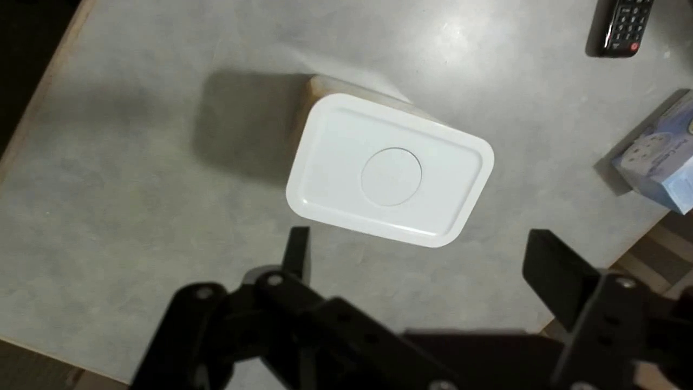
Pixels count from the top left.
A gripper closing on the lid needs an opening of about 10.6 centimetres.
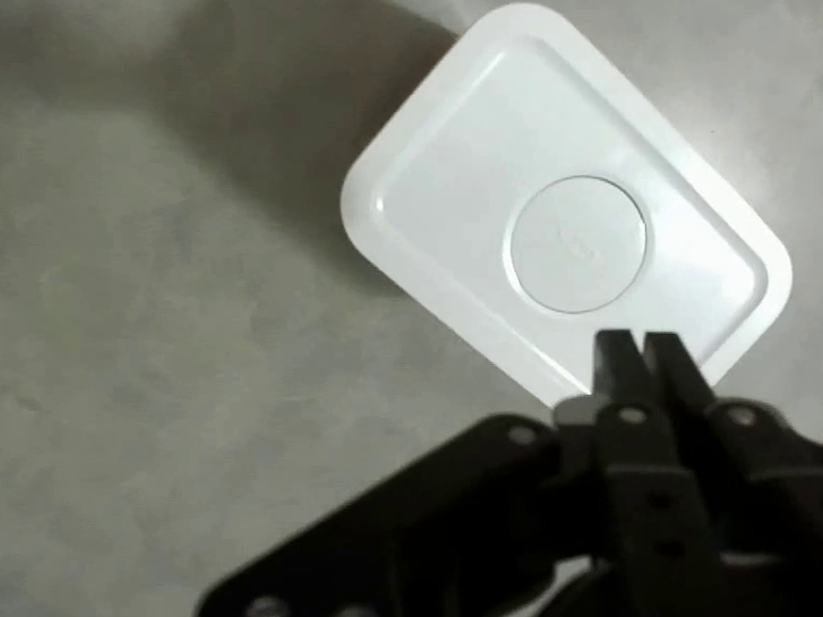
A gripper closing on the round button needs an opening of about 4.9 centimetres.
